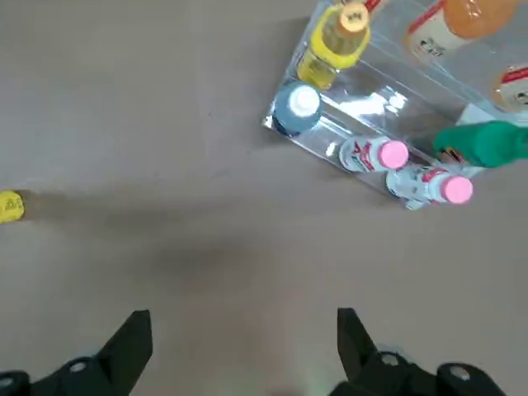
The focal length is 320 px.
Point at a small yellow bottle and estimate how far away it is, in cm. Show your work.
Pixel: (340, 39)
Opposite edges: (312, 32), (359, 56)
Apparent size = sqrt((359 - 312)^2 + (56 - 32)^2) = 53 px
True size ≈ 6.0 cm
Depth = focal length * true size / apparent size = 320 * 6.0 / 53 = 36.2 cm
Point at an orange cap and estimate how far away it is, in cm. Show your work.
Pixel: (352, 21)
Opposite edges: (338, 18), (369, 18)
Apparent size = 369 - 338 = 31 px
True size ≈ 3.1 cm
Depth = focal length * true size / apparent size = 320 * 3.1 / 31 = 32.0 cm
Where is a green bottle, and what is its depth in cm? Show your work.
Pixel: (493, 143)
Opposite edges: (480, 124), (480, 166)
Apparent size = 166 - 124 = 42 px
True size ≈ 5.7 cm
Depth = focal length * true size / apparent size = 320 * 5.7 / 42 = 43.4 cm
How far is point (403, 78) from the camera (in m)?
0.49
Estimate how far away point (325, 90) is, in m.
0.56
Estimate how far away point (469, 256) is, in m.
0.68
